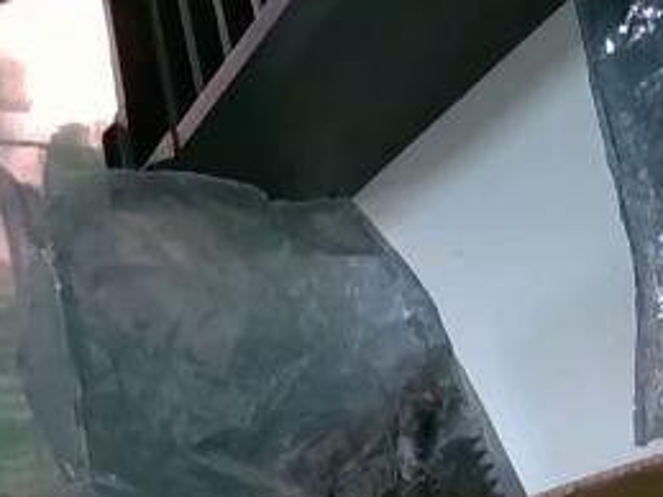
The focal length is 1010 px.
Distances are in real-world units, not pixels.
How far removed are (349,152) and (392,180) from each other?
4.1 cm

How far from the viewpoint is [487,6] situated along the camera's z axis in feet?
1.729

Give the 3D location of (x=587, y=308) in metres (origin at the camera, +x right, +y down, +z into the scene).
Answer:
(0.125, 0.031, 0.519)

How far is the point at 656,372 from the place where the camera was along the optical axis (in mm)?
460

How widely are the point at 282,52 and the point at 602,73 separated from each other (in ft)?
0.498

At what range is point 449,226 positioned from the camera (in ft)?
1.995

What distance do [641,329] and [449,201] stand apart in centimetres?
16.7

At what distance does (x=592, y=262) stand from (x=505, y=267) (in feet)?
0.200

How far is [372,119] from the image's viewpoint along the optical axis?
23.60 inches

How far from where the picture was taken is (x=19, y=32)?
4.038 m

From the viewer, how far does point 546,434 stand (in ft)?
1.761

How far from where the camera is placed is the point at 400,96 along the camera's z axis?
58.3cm

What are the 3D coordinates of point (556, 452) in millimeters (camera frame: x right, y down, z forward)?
(114, 105, 529)

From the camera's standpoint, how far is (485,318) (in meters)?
0.579

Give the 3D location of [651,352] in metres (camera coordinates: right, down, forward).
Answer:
(0.139, 0.046, 0.463)

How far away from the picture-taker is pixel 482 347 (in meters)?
0.577

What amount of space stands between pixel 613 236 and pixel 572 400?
85mm
